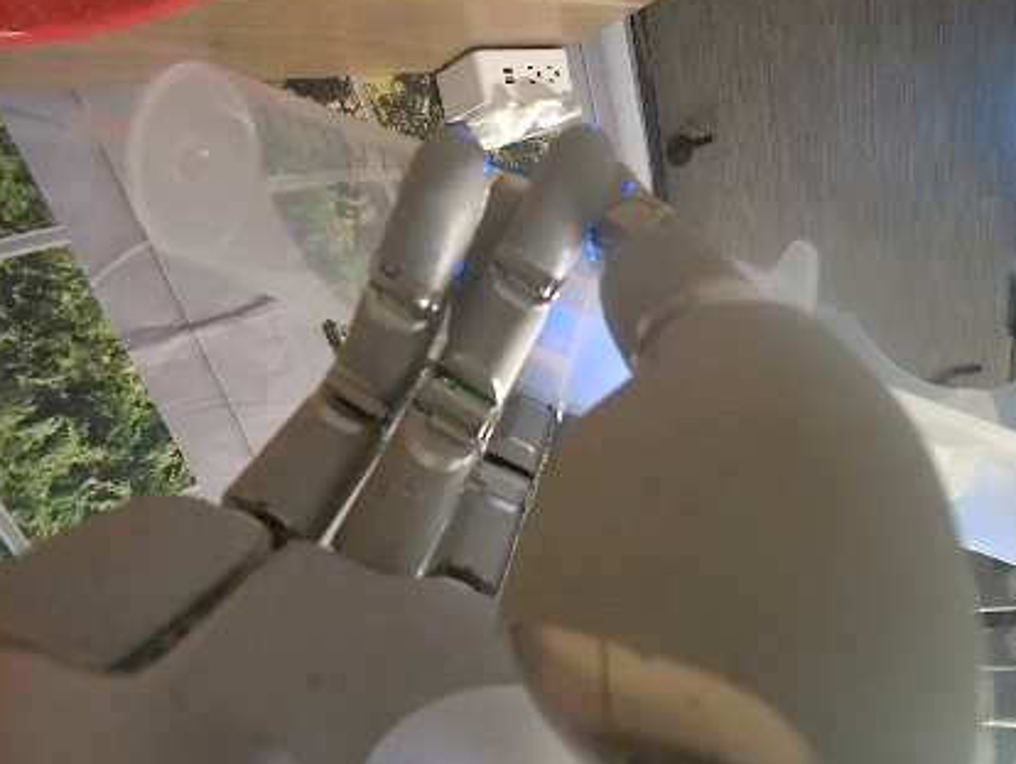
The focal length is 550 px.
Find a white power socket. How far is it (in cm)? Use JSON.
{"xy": [499, 74], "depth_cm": 54.5}
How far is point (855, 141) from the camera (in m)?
1.43
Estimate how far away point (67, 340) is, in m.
0.40
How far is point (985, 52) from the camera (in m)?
1.24
